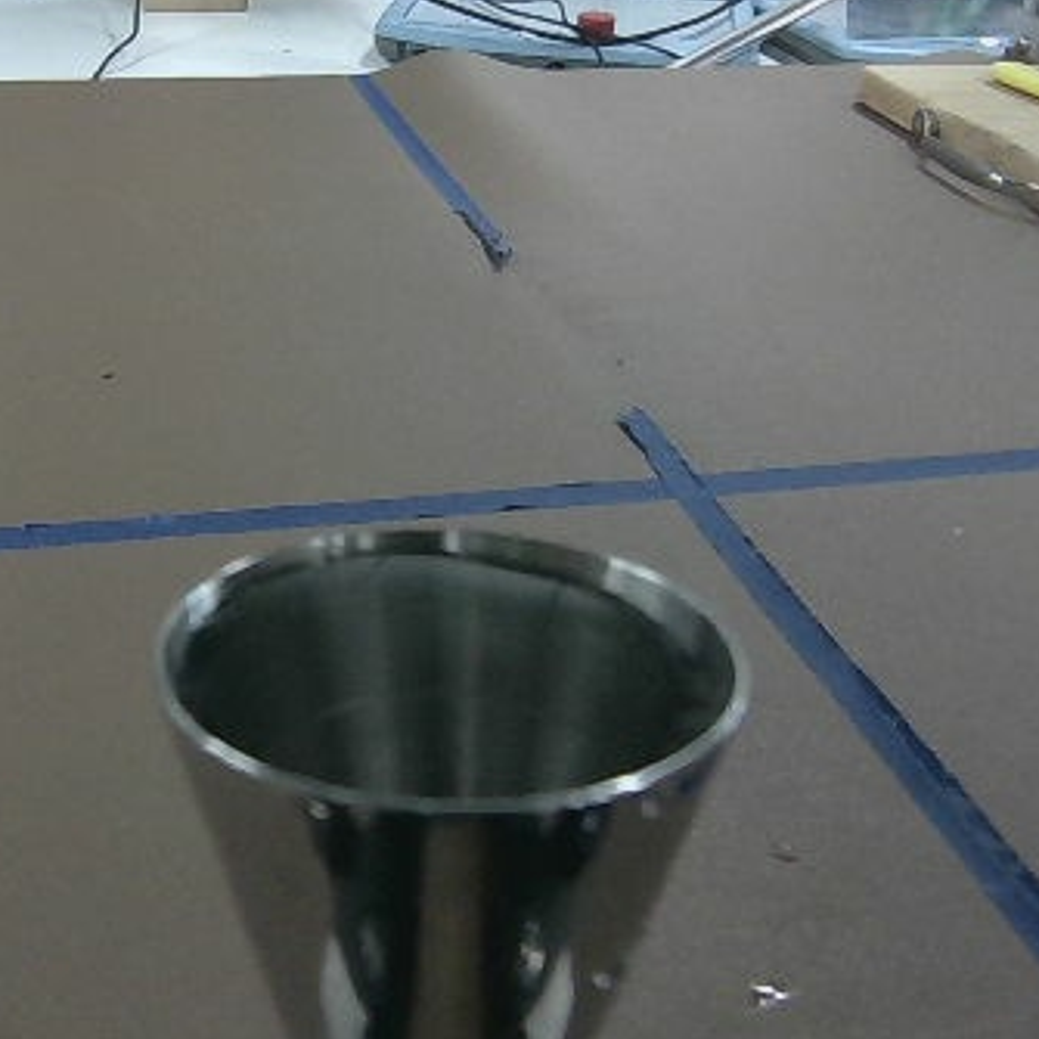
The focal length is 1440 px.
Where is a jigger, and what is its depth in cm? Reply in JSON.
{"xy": [454, 733], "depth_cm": 15.7}
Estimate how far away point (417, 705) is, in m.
0.16
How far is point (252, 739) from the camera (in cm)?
15.0
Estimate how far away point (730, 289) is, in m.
0.49
